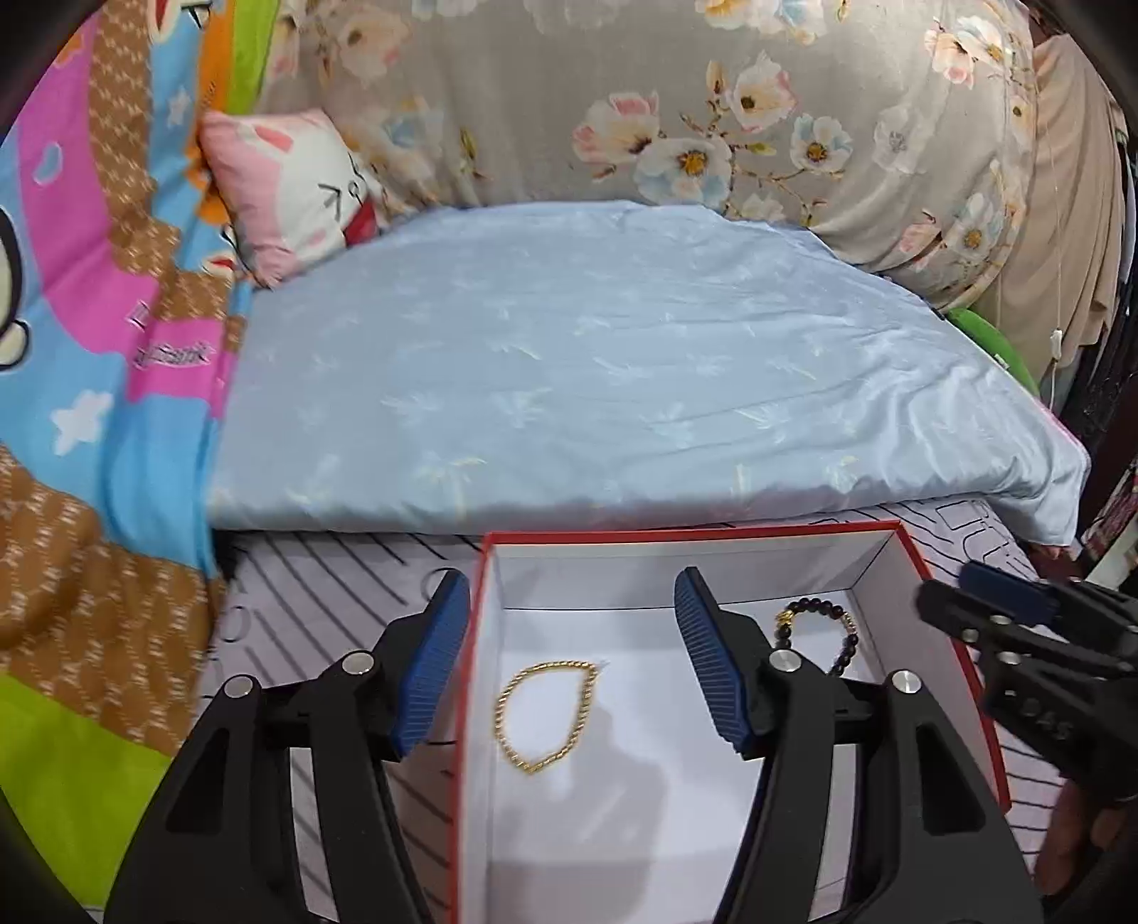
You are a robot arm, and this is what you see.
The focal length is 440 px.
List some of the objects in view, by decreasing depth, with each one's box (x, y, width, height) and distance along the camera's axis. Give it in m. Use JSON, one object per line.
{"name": "pink and white cat pillow", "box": [200, 109, 188, 179], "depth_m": 0.502}
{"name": "light blue blanket", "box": [209, 203, 879, 341], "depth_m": 0.359}
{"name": "black bead bracelet", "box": [775, 597, 83, 80], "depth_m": 0.216}
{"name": "gold bracelet", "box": [494, 660, 105, 115], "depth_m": 0.201}
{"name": "white box with red edge", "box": [452, 522, 557, 402], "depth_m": 0.142}

